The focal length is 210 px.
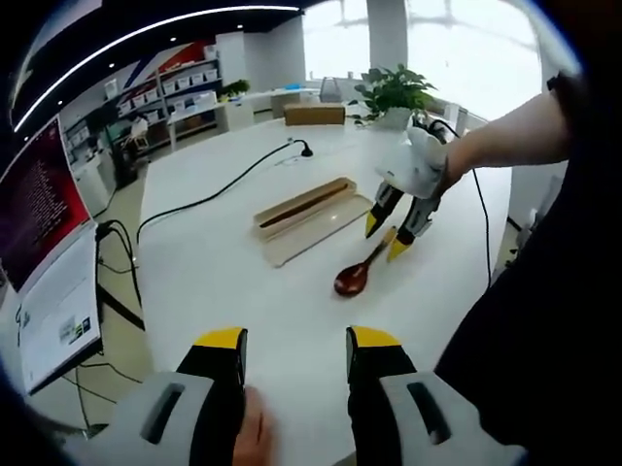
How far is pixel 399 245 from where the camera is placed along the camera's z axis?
282 mm

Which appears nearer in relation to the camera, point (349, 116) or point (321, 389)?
point (321, 389)

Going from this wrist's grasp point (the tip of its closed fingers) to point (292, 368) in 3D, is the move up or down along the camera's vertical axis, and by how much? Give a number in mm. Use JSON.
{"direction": "down", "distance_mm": 109}

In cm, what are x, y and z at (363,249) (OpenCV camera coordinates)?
(10.3, 2.5, 33.5)

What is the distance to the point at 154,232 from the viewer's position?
0.397 meters

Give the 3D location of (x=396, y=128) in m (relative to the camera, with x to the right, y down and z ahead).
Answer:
(0.485, -0.556, 0.889)

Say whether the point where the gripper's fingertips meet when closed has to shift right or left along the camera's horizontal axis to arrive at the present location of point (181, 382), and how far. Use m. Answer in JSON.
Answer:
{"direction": "left", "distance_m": 0.041}

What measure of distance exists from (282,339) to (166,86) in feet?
19.271

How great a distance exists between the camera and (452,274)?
28.1 cm

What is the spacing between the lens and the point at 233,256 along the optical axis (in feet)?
1.110

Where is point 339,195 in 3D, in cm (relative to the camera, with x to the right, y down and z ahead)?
(7.8, -8.4, 42.6)

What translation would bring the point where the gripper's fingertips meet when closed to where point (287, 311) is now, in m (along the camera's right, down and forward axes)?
(-0.019, 0.052, 0.141)

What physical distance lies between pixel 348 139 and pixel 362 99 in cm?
36.0

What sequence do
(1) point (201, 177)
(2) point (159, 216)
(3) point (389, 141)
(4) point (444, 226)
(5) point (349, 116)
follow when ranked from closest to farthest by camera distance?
(4) point (444, 226)
(2) point (159, 216)
(1) point (201, 177)
(3) point (389, 141)
(5) point (349, 116)

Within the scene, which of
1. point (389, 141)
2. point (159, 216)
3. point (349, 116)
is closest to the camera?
point (159, 216)

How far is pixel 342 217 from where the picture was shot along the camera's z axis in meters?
0.392

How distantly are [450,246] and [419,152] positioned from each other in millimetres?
252

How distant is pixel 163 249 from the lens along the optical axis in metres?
0.355

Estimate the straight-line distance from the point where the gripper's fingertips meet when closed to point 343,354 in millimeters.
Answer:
143

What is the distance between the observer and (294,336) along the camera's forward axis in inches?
9.40

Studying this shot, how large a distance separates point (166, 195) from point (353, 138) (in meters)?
0.707

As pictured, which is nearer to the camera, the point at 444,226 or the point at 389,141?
the point at 444,226

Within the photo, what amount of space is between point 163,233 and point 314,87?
4235mm

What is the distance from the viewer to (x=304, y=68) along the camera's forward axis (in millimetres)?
3331

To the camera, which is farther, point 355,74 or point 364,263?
point 355,74

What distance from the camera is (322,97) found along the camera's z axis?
2656 mm

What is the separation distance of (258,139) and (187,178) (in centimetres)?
35.3
